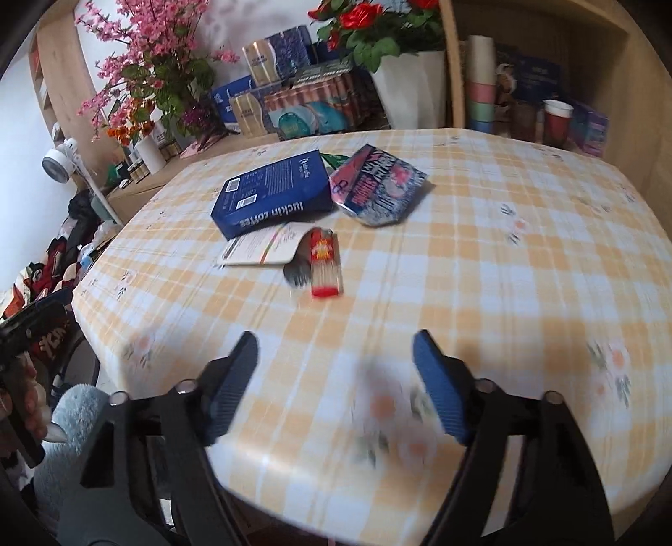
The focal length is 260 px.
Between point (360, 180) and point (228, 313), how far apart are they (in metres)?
0.20

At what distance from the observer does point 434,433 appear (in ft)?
0.43

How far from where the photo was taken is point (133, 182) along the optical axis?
1093 mm

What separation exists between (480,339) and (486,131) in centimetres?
47.5

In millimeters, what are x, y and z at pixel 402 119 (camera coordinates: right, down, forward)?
(140, -317, 473)

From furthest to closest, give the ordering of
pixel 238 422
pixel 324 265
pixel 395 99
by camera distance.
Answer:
pixel 395 99 → pixel 324 265 → pixel 238 422

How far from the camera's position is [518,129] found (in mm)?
402

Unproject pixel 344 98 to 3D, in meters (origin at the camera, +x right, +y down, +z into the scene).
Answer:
(0.016, -0.370, 0.474)

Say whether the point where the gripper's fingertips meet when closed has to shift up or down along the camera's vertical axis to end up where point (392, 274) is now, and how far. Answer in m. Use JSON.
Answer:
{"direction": "up", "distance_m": 0.032}

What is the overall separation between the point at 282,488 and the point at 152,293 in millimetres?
295

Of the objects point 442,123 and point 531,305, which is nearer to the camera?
point 531,305

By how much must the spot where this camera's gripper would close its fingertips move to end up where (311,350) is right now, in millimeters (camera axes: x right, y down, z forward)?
(-20, 26, 64)

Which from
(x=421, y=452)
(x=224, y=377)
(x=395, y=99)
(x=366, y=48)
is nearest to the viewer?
(x=224, y=377)

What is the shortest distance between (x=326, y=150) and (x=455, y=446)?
472mm

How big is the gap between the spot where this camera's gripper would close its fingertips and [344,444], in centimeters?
7.8

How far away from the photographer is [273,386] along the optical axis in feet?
0.58

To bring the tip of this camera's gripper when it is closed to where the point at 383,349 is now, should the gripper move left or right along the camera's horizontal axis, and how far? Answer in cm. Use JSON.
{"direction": "right", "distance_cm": 3.3}

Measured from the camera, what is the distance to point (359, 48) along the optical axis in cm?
32.9

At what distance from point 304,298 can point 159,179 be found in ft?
3.46

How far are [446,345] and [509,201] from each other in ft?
0.68

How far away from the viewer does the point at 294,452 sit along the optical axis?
14.1 centimetres

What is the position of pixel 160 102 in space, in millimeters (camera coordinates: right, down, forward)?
(-771, -729, 755)

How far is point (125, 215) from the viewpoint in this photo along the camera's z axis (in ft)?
3.97

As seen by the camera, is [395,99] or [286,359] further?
[395,99]

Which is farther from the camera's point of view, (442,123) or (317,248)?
(442,123)

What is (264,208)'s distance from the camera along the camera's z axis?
0.28 metres

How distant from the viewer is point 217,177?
20.04 inches
